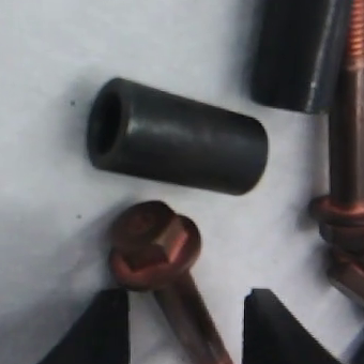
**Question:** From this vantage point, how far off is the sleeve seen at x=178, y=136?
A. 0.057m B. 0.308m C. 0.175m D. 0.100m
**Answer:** D

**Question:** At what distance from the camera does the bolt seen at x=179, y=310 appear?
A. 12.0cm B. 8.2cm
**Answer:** A

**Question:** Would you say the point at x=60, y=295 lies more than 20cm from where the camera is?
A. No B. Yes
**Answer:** A

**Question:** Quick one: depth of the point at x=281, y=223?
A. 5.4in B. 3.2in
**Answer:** A

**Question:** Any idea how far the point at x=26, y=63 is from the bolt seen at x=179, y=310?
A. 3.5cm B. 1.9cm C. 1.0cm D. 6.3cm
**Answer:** D

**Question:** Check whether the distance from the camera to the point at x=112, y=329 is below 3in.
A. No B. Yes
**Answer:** A

